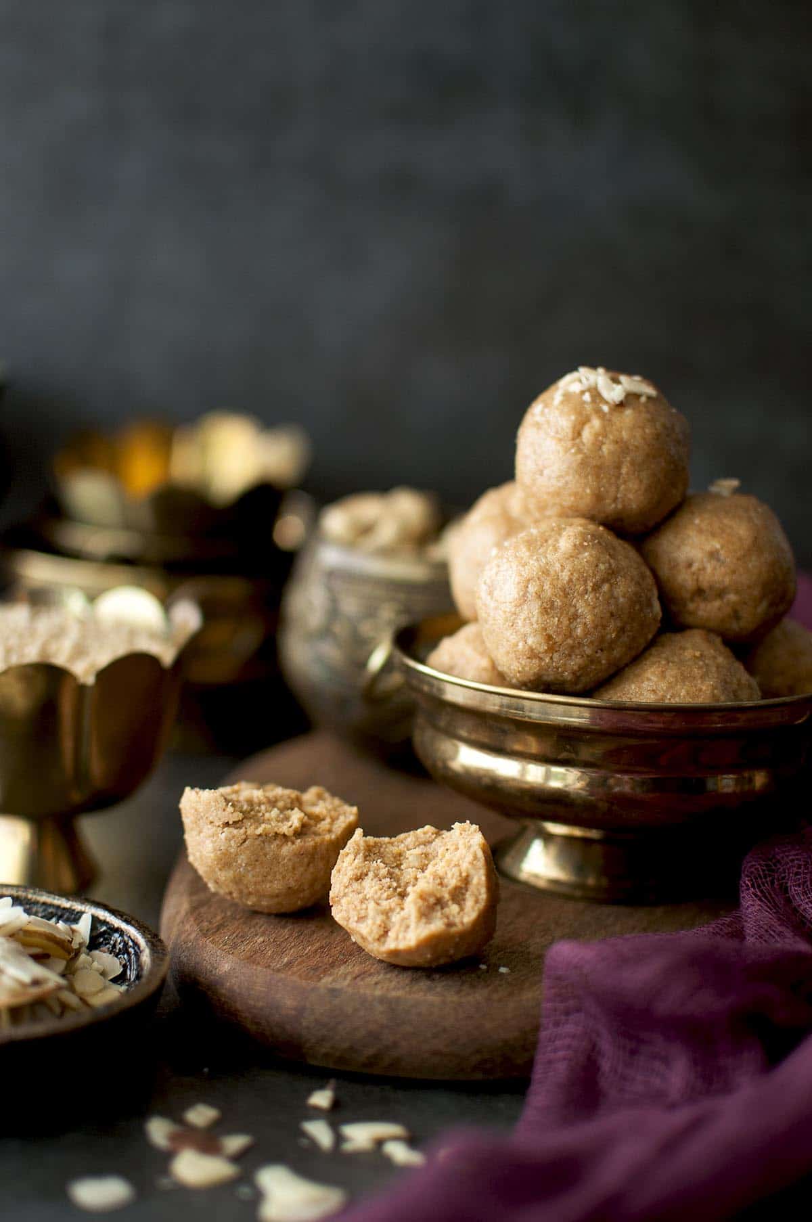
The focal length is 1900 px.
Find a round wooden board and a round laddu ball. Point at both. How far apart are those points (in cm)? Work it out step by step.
Round wooden board: at (348, 982), depth ≈ 42.9 cm
Round laddu ball: at (565, 606), depth ≈ 43.3 cm
Difference across the image ≈ 9.8 cm
Depth difference = 43.3 - 42.9 = 0.4 cm
Total distance = sqrt(difference across the image^2 + depth difference^2) = sqrt(9.8^2 + 0.4^2) = 9.8 cm
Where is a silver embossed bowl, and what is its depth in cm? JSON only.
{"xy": [352, 636], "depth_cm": 58.2}
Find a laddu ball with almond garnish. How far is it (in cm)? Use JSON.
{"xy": [604, 450], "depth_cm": 44.7}
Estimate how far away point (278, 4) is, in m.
0.762
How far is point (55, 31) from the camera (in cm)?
76.6
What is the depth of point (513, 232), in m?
0.778
